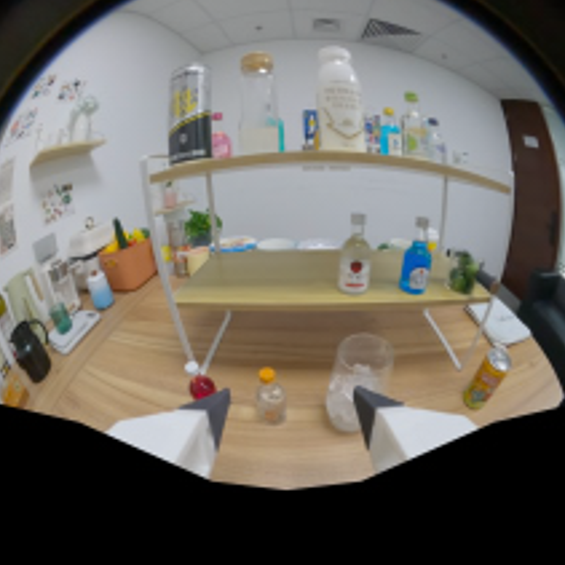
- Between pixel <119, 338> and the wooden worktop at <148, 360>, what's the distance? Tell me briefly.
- They're about 5.6 inches apart.
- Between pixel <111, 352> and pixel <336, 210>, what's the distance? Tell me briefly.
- They're about 76.2 inches apart.
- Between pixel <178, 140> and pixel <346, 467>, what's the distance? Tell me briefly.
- They're about 17.2 inches apart.
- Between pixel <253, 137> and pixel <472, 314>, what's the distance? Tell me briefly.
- They're about 23.7 inches apart.
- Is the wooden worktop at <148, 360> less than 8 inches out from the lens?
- no
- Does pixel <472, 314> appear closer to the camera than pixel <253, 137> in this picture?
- no
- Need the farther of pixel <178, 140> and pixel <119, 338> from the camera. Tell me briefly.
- Pixel <119, 338>, I'd say.
